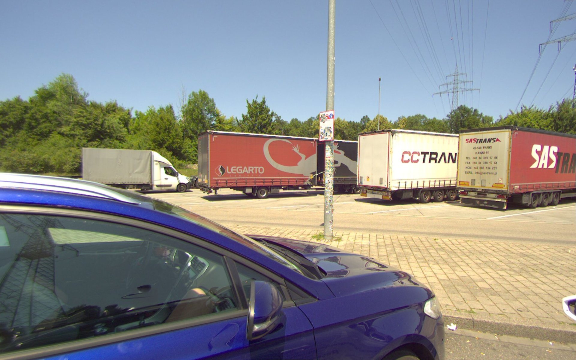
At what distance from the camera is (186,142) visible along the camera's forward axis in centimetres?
4067

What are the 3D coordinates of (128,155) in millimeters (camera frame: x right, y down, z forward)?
(-11742, -1829, 21443)

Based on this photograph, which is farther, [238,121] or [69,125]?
[238,121]

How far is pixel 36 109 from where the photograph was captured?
1584 inches

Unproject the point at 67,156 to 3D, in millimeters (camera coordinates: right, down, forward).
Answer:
(-21408, -2352, 28359)

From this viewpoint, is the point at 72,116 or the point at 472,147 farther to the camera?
the point at 72,116

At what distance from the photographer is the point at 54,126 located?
4270 cm

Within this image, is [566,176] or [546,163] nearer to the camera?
[546,163]

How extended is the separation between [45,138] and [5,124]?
19.7ft

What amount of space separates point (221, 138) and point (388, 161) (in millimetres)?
9652

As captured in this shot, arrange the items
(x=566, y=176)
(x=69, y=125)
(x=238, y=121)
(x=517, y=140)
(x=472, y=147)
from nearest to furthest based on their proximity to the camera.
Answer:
(x=517, y=140) → (x=472, y=147) → (x=566, y=176) → (x=69, y=125) → (x=238, y=121)

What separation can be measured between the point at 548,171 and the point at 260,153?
16.6 meters

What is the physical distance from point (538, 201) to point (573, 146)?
16.8 ft

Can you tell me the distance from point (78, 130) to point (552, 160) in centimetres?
4534

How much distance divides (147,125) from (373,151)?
3137 centimetres

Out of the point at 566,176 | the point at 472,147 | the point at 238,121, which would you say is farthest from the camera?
the point at 238,121

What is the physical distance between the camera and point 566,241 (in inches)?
288

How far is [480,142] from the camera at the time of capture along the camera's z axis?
15.3 meters

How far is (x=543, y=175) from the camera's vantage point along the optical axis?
16.3m

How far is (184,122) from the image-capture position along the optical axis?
41.3 meters

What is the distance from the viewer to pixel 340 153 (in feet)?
73.0

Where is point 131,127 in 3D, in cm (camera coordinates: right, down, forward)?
(-2322, -760, 4313)

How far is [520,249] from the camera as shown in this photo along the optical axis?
5845 mm
